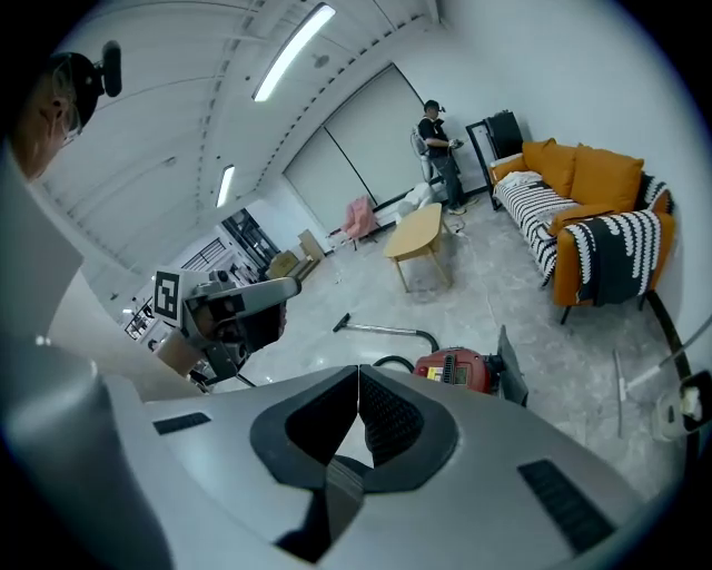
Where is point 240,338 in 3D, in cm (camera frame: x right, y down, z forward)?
(-16.5, 7.7, 20.8)

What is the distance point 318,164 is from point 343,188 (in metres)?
0.796

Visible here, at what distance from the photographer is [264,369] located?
2.056 metres

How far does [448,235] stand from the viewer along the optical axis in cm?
187.6

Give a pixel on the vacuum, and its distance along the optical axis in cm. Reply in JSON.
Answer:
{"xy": [454, 369], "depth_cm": 44.2}

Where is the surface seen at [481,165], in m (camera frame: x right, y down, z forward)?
(1.383, -1.333, 1.370)

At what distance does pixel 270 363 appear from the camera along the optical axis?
208.1 centimetres

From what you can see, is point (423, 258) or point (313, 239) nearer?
point (423, 258)

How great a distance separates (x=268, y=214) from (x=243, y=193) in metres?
1.253

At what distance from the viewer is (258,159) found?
9.220 ft

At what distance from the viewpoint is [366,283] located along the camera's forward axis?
2.211m

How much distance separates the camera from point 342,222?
4.125 metres

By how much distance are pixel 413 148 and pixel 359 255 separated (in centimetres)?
217.2

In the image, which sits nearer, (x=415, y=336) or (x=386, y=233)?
(x=415, y=336)

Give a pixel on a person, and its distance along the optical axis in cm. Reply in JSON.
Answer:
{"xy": [435, 138], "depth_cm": 172.9}

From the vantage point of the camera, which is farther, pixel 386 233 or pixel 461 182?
pixel 386 233

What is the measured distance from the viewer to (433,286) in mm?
1421

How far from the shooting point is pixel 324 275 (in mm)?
3615

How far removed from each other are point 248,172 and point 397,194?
3295mm
